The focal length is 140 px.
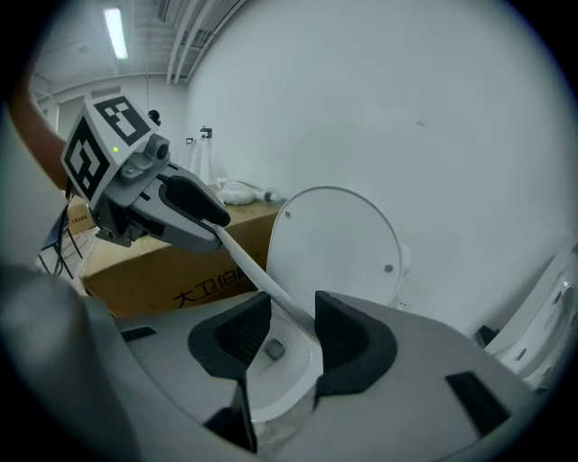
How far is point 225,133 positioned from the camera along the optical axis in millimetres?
953

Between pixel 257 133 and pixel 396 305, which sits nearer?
pixel 396 305

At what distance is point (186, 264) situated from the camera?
13.57 inches

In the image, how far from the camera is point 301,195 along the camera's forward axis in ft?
1.097

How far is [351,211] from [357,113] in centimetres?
36.9

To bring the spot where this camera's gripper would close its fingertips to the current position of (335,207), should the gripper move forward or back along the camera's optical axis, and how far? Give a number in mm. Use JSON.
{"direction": "forward", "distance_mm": 172}

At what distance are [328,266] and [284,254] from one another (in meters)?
0.149

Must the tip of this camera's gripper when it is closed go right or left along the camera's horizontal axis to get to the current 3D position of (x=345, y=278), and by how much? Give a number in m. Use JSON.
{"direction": "right", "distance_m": 0.136}

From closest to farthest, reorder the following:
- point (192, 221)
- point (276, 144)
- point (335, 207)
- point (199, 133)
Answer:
point (192, 221) < point (335, 207) < point (276, 144) < point (199, 133)

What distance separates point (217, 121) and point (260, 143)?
81.2 centimetres

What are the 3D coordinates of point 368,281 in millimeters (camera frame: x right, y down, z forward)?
(166, 110, 250)

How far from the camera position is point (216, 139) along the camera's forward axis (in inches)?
43.16

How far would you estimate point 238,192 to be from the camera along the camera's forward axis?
57.5 cm

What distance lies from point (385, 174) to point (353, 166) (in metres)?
0.108

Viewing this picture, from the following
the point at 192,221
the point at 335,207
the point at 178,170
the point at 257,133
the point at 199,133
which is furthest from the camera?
the point at 199,133

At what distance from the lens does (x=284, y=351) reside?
441mm

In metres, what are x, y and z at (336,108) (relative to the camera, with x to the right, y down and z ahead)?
(0.169, -0.425, 0.380)

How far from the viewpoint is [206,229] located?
134 mm

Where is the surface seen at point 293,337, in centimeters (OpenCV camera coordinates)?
(1.9, 40.8, 42.9)

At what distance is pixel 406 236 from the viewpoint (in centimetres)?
35.0

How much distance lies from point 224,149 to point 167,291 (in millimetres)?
1136

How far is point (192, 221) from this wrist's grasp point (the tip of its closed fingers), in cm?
11.2

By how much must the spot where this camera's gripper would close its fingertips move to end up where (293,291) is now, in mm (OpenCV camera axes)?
(24, 150, 312)

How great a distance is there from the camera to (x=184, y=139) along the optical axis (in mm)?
2074

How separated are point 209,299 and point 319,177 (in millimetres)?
644

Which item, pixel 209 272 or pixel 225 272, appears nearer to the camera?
pixel 209 272
